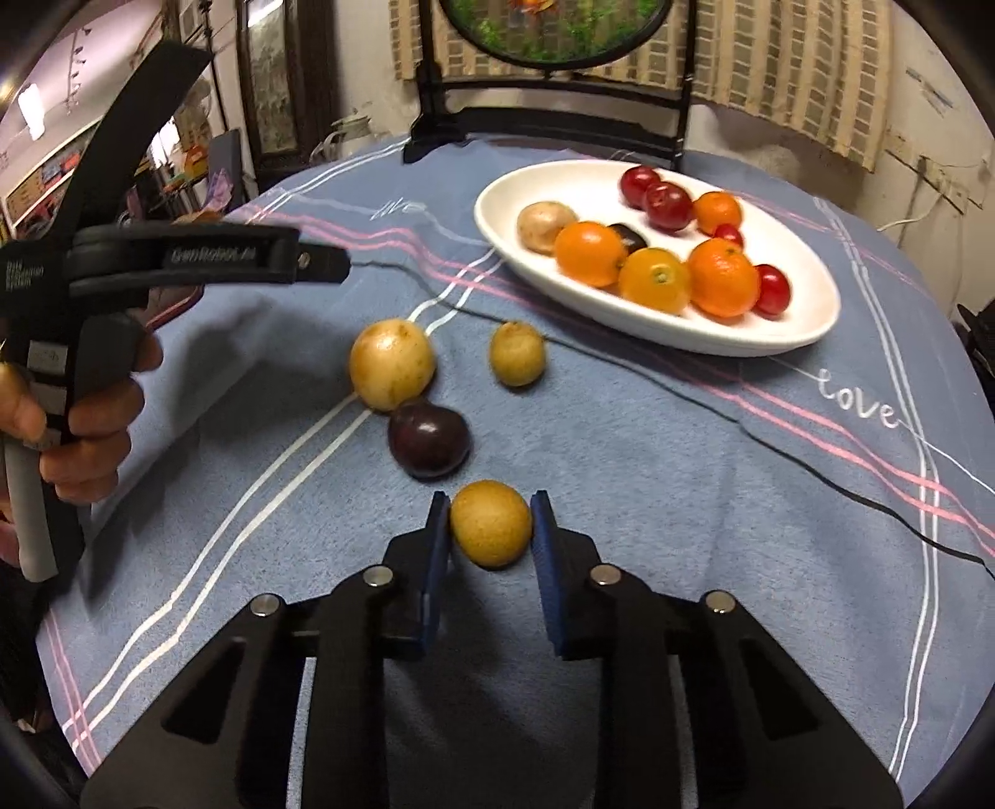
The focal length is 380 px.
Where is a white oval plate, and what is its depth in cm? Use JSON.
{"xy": [585, 187], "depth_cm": 28.4}
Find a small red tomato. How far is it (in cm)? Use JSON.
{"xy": [775, 290], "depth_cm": 16.8}
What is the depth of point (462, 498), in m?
0.115
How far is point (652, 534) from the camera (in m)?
0.122
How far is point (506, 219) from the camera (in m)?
0.238
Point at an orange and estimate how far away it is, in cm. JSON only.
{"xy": [723, 276], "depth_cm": 16.2}
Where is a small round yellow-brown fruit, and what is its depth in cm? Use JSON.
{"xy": [489, 515], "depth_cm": 10.8}
